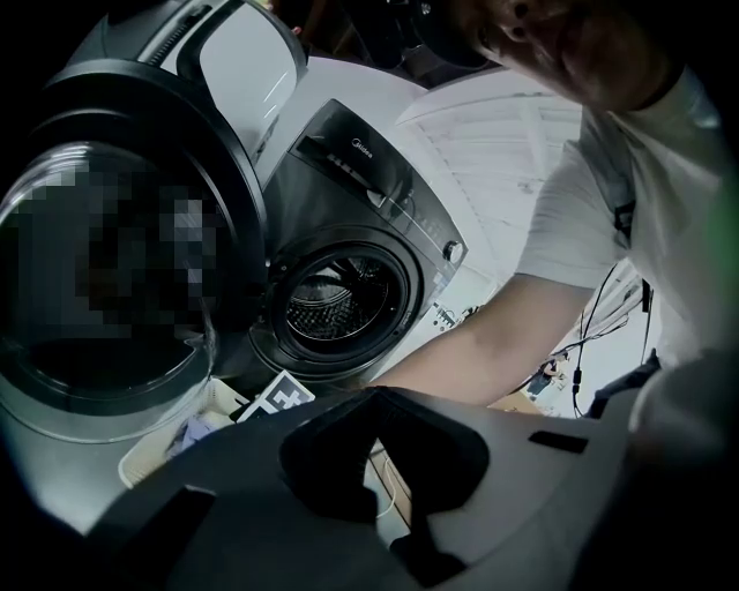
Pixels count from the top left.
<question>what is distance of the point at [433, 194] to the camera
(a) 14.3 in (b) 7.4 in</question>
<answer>a</answer>
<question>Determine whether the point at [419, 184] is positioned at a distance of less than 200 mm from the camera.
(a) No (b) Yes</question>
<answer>a</answer>
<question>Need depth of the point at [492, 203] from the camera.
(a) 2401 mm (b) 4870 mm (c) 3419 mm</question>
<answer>a</answer>
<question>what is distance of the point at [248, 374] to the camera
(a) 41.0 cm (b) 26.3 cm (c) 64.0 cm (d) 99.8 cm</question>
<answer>a</answer>
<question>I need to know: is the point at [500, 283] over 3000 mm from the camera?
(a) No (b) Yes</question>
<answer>b</answer>
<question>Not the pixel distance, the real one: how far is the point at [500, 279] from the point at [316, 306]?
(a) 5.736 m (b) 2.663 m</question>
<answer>a</answer>
